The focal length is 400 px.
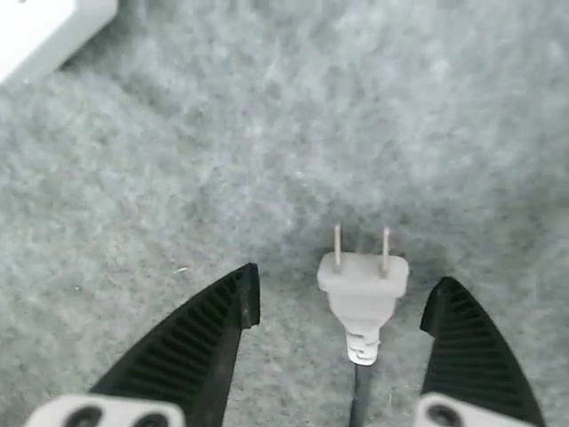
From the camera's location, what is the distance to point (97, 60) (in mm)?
100

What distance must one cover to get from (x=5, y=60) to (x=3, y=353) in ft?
0.391

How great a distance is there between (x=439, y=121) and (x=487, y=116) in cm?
1.1

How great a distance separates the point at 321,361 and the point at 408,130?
0.282 ft

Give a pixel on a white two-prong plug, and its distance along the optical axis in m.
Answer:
(364,287), 0.121 m

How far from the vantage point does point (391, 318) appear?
0.131 m

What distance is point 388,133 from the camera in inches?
4.04

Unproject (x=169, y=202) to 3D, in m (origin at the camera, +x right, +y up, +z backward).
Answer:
(-0.036, 0.003, -0.117)

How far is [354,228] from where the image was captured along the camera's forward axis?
0.381 ft

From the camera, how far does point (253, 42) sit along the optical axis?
0.311 feet

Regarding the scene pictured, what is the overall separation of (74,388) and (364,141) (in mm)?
146

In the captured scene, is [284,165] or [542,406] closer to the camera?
[284,165]

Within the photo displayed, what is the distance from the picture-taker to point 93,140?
0.110m

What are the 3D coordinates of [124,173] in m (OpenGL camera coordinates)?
(-0.048, 0.011, -0.113)

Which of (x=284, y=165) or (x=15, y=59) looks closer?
(x=15, y=59)

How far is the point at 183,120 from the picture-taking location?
0.105 meters

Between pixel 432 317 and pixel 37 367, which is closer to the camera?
pixel 432 317

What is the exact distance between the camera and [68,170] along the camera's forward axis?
114mm
